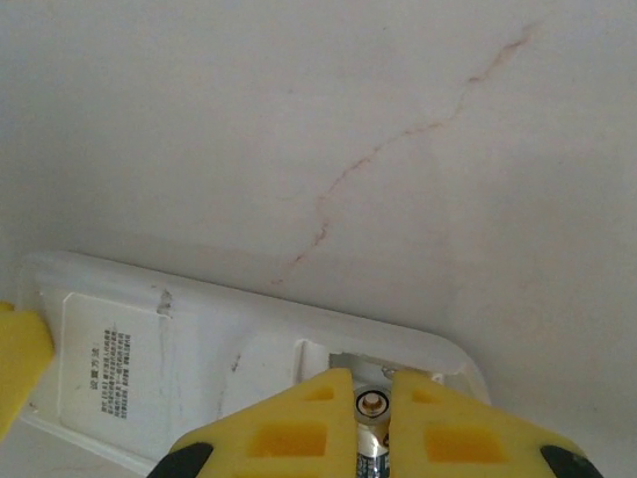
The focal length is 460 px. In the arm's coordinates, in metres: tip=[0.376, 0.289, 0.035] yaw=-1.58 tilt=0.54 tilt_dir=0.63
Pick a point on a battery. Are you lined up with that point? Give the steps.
Battery: pixel (371, 464)
Spot straight below the gripper: (401, 366)
Error right in the image ≈ 0.001 m
Error up in the image ≈ -0.013 m
Image right, in the arm's axes = (cos(yaw), sin(yaw)) = (cos(-1.58), sin(-1.58)) = (-0.009, -1.000)
Image up, in the arm's axes = (-sin(yaw), cos(yaw)) = (1.000, -0.009)
Move = error right * image right + error up * image up = 0.001 * (-0.009, -1.000) + (-0.013) * (1.000, -0.009) = (-0.013, -0.001) m
New position = tip + move = (0.376, 0.289) + (-0.013, -0.001) = (0.363, 0.288) m
Distance to move = sqrt((-0.013)^2 + (-0.001)^2) = 0.013 m
Lined up (within 0.02 m)? 0.013 < 0.02, so yes
